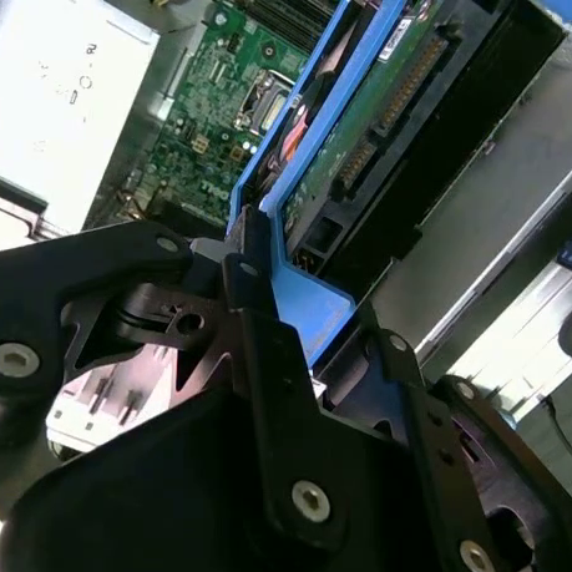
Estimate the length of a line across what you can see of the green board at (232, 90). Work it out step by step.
Actual size ~ 15.8 cm
Edge pixels: (177, 203), (263, 29)
Size in pixels = sqrt((263 - 177)**2 + (203 - 29)**2) = 194 px
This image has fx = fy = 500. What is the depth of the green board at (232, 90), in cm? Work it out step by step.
Distance = focal length * actual size / size in pixels = 500 * 15.8 / 194 = 40.7 cm
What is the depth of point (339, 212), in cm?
13.7
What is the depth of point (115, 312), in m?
0.103
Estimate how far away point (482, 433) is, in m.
0.111
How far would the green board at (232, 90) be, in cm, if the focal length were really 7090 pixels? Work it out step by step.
Distance = focal length * actual size / size in pixels = 7090 * 15.8 / 194 = 577.4 cm
